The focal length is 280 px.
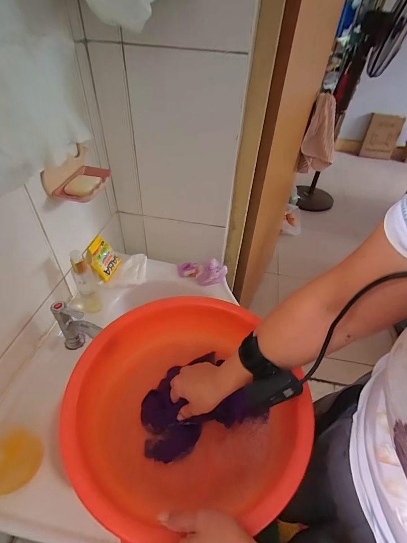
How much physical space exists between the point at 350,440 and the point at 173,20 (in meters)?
0.659

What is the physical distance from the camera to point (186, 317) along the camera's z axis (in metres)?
0.581

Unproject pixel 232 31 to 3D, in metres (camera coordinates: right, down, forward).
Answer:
(0.052, -0.427, 0.502)

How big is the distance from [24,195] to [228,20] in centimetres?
44.7

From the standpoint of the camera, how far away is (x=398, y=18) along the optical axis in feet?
5.102

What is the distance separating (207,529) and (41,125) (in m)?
0.620

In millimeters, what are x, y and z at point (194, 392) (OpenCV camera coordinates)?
(-14, 190, 441)

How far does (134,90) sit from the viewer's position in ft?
2.359

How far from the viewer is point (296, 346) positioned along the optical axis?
1.147 ft

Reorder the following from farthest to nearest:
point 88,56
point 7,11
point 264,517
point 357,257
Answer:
point 88,56 → point 7,11 → point 264,517 → point 357,257

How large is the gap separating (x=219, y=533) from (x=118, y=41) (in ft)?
2.600

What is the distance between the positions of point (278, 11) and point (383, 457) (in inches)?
30.66

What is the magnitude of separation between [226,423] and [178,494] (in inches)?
4.91

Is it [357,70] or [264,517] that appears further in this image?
[357,70]

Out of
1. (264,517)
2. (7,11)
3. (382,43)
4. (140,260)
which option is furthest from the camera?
(382,43)

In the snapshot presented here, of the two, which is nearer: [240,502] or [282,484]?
[282,484]

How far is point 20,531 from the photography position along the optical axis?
1.293ft

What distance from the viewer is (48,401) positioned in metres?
0.547

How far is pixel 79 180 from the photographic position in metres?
0.581

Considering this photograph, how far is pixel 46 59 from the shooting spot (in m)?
0.477

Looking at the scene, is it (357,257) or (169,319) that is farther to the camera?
(169,319)

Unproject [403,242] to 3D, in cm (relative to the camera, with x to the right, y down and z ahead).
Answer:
(16.3, -2.3, 23.0)

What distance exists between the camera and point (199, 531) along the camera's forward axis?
0.295 metres
